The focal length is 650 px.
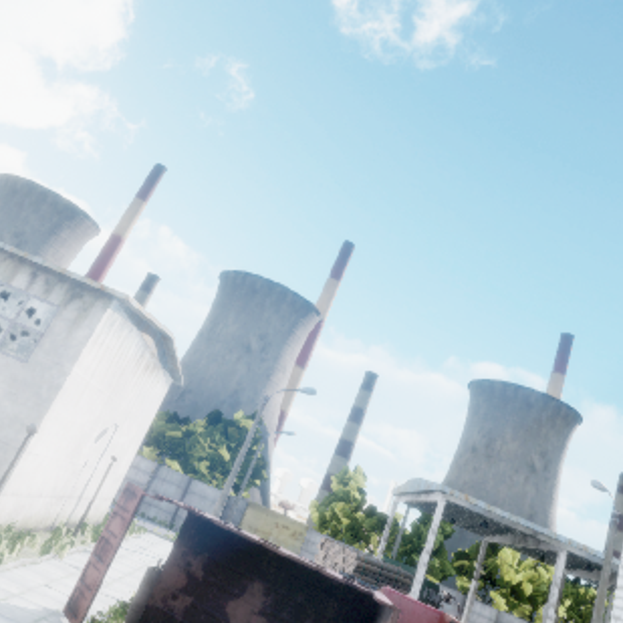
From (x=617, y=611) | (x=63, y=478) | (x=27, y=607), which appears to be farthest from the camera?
(x=63, y=478)

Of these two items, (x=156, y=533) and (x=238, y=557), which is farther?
(x=156, y=533)

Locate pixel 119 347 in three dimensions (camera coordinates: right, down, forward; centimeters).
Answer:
(-729, 113, 2582)

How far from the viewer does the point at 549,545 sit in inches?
1495

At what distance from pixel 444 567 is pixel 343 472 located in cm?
1670

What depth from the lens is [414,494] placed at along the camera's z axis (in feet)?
142

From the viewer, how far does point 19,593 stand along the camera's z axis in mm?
16884

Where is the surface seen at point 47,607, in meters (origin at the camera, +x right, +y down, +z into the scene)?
(-6.11, 6.72, 16.71)

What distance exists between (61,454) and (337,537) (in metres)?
54.1

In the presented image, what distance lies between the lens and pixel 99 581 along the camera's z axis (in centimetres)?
1566

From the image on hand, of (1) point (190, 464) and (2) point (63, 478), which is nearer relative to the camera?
(2) point (63, 478)

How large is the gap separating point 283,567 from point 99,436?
49.7ft

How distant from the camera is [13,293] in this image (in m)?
33.7

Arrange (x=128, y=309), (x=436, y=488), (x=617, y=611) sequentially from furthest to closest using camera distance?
(x=436, y=488) > (x=128, y=309) > (x=617, y=611)

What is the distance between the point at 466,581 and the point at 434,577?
2982 millimetres

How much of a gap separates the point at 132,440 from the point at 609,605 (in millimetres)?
46977

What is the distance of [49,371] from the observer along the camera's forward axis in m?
21.8

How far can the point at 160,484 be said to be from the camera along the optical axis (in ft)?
174

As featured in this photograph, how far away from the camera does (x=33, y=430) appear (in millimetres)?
18508

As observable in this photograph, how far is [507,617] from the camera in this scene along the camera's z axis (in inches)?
2372

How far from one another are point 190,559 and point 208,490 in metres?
37.2

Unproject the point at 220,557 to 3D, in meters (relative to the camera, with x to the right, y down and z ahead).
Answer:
(-2.10, 5.69, 16.65)

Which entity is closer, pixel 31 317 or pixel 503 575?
pixel 31 317
